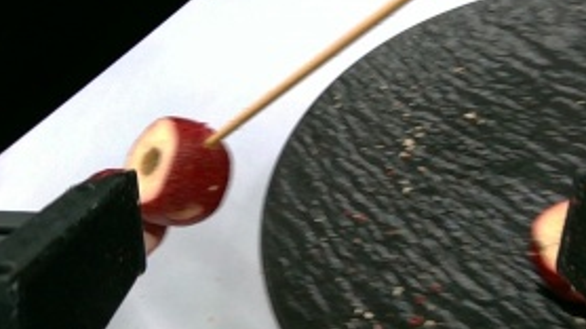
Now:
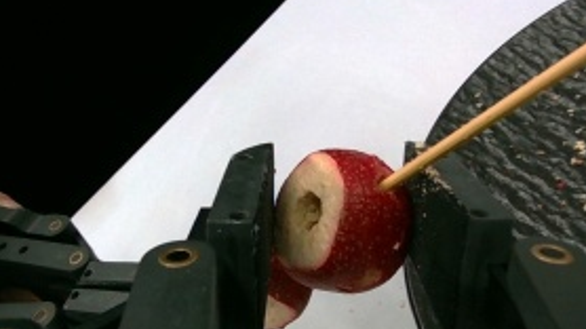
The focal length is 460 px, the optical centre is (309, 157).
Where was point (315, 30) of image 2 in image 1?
[215, 30]
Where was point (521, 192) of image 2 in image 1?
[361, 178]
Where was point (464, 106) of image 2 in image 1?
[326, 106]
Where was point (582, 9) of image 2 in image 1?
[424, 34]
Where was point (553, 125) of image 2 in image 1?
[391, 125]
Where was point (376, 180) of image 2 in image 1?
moved
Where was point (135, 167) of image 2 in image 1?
[20, 150]
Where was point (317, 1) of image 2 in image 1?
[220, 3]
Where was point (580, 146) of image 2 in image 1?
[408, 143]
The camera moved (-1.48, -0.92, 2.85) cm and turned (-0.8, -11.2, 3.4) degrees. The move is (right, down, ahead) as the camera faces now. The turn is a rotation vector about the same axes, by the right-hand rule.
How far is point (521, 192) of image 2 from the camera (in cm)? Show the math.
In image 1: (361, 178)
Lens distortion: small
Corrected for the turn = (361, 178) rotated by (0.8, 11.2, -3.4) degrees = (456, 166)
Shift in x = 456 - 521 = -65 px
Pixels from centre = 456 - 309 = 147 px
Depth = (focal length × move right - pixels from centre × move ahead) / shift = (460 × (-1.48) - 147 × 2.85) / (-65) = (-680.8 - 418.95) / (-65) = -1099.75 / (-65) = 16.9 cm
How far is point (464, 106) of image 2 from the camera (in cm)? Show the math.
In image 1: (326, 106)
Lens distortion: small
Corrected for the turn = (326, 106) rotated by (0.8, 11.2, -3.4) degrees = (415, 94)
Shift in x = 415 - 464 = -49 px
Pixels from centre = 415 - 309 = 106 px
Depth = (focal length × move right - pixels from centre × move ahead) / shift = (460 × (-1.48) - 106 × 2.85) / (-49) = (-680.8 - 302.1) / (-49) = -982.9 / (-49) = 20.1 cm
